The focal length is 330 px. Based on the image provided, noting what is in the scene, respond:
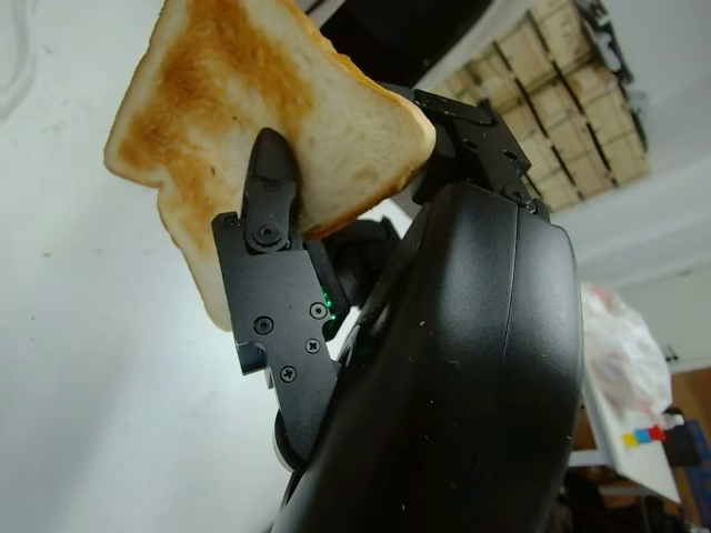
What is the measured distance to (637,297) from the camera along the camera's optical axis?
329.5cm

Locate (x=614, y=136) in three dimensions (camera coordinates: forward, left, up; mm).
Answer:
(2408, -1984, 912)

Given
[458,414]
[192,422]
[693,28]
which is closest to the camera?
[458,414]

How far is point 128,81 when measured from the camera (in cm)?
27.7

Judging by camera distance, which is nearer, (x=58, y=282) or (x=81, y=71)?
(x=58, y=282)

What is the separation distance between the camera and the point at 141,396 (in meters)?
0.204

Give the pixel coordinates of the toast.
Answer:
[267, 111]

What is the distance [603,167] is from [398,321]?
3.293 m

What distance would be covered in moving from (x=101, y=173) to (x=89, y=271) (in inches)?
2.93

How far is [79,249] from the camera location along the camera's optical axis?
0.689 ft

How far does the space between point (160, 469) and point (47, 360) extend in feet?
0.292

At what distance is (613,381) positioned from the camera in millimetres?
1142

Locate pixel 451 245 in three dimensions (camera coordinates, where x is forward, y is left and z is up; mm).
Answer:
(66, -21, 3)

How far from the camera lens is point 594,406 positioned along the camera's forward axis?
3.660ft

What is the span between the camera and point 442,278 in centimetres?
6.3

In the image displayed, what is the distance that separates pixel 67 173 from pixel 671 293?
14.279ft

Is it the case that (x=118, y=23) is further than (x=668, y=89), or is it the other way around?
(x=668, y=89)

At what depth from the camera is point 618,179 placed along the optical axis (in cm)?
258.4
